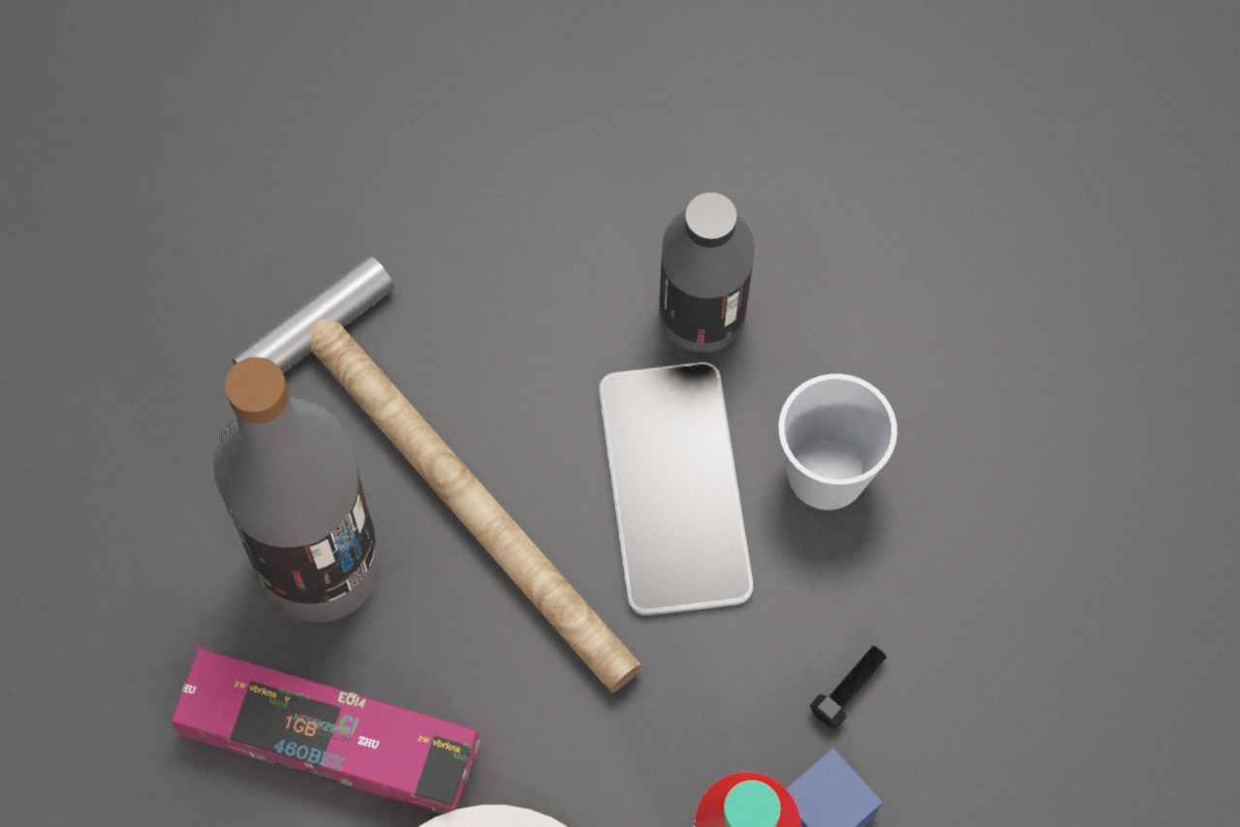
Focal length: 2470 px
Prompt: Range to the cup at pixel [835, 439]?
Response: 1.56m

Prompt: what depth is the box at pixel [326, 732] at
Response: 1.46m

Prompt: farther from camera: the point at [383, 128] than the bottle at pixel [295, 497]? Write 1 for yes and 0 for no.
Response: 1

Prompt: Depth to the bolt at pixel [847, 689], please.
Response: 1.49m

Prompt: Quick one: depth of the point at [825, 479]?
Response: 1.47m

Prompt: How far from the camera would you say the point at [524, 593] is?
Response: 1.51m

Prompt: What's the depth to the point at [373, 401]?
Response: 1.54m

